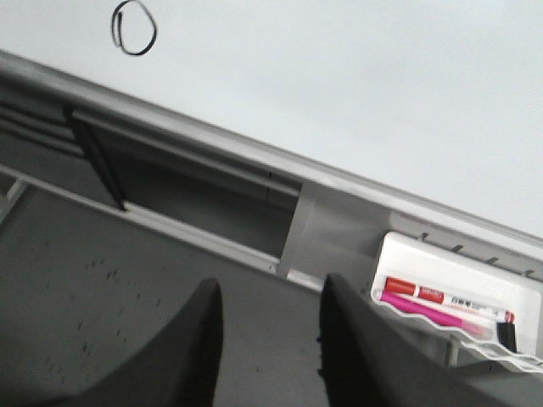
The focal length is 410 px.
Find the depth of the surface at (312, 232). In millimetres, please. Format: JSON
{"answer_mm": 558}
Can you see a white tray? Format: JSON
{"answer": true}
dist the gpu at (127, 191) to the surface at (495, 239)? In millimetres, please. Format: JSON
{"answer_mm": null}
